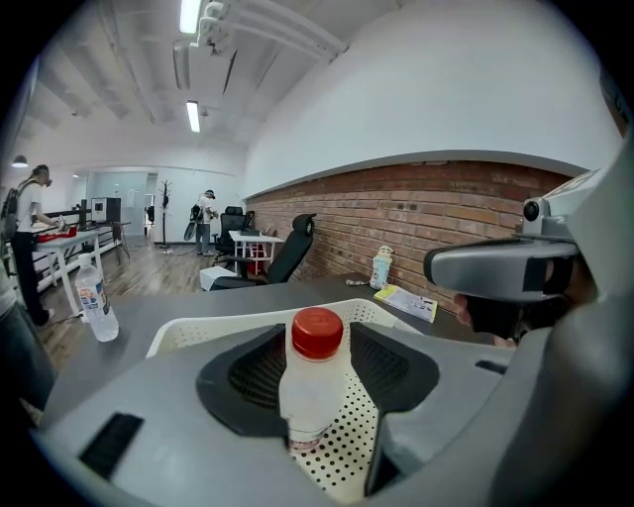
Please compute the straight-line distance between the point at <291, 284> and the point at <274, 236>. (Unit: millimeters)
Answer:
1605 millimeters
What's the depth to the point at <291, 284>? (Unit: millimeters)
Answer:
654 millimeters
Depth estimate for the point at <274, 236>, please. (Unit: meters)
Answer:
2.129 meters
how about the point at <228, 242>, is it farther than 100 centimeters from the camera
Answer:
yes
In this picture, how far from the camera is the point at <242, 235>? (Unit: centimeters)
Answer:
180.7 centimeters
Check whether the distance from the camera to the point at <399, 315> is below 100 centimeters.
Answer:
yes
